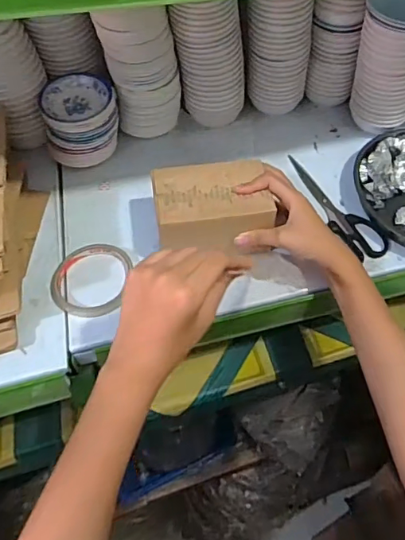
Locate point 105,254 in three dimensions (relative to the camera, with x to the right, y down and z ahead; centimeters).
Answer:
(-11.0, -2.8, 60.6)

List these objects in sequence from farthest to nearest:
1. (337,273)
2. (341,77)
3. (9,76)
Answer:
(341,77), (9,76), (337,273)

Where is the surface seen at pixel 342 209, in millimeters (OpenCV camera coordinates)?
(189, -86, 631)

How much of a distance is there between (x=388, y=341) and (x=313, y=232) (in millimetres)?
133

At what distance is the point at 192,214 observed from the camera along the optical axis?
0.537 metres

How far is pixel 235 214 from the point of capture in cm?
53.5

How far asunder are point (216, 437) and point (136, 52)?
672 mm

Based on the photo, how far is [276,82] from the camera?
0.674 metres

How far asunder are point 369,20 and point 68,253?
18.82 inches

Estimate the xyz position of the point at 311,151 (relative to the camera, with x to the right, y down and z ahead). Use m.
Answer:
(0.165, -0.181, 0.693)

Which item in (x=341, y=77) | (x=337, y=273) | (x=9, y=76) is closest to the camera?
(x=337, y=273)

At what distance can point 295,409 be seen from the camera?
35.48 inches

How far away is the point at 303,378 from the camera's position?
0.884 meters

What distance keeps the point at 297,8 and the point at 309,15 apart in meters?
0.033

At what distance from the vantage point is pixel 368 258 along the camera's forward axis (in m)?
0.583

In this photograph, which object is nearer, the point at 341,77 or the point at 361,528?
the point at 341,77

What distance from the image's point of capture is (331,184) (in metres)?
0.657

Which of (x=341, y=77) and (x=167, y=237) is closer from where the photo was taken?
(x=167, y=237)

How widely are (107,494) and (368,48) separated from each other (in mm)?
571

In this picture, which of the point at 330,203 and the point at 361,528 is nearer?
the point at 330,203

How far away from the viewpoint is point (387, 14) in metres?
0.541

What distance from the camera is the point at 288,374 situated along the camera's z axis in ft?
2.881

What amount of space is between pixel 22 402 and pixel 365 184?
469 mm
